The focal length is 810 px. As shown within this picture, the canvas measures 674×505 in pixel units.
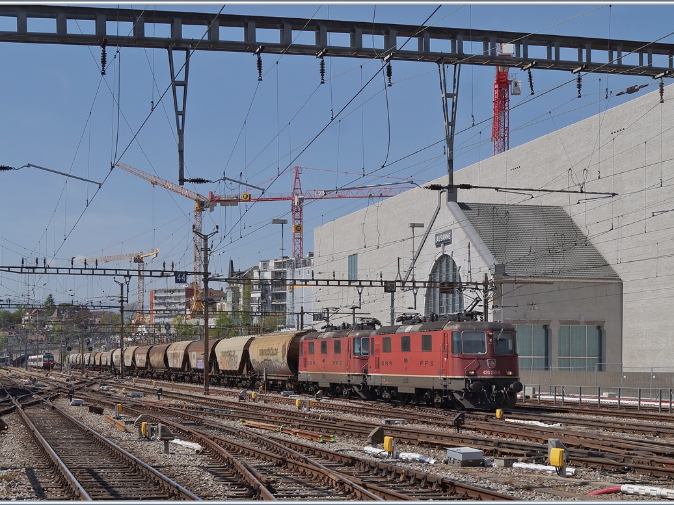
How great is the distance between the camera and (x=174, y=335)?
77489 millimetres

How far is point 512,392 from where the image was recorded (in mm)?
27795

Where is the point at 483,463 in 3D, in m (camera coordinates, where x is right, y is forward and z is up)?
(2.71, 15.00, -3.90)

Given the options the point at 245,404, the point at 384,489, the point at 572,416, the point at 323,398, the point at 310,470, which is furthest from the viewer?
the point at 323,398

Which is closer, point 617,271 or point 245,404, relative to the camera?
point 245,404

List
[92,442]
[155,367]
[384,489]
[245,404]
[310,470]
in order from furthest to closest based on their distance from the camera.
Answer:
[155,367]
[245,404]
[92,442]
[310,470]
[384,489]

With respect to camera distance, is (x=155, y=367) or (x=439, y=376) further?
(x=155, y=367)

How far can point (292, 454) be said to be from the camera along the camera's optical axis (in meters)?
15.7

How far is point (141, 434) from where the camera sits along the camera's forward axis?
20.9m

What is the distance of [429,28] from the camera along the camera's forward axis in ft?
53.7

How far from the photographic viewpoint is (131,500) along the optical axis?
39.4ft

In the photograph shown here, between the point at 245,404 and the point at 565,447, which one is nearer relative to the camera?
the point at 565,447

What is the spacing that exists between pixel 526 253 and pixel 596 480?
3868cm

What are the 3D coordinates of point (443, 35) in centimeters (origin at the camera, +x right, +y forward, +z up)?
(217, 1657, 443)

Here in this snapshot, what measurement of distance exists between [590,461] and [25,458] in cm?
1157

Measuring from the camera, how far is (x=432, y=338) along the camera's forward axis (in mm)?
28688

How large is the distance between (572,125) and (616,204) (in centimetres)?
623

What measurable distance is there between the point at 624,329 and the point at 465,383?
24.8 m

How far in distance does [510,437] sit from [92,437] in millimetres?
10598

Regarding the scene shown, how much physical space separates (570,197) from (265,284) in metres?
24.2

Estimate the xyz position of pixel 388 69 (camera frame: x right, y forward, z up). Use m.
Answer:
(1.03, 16.10, 3.64)

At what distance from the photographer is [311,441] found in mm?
19325

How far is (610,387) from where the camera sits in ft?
117
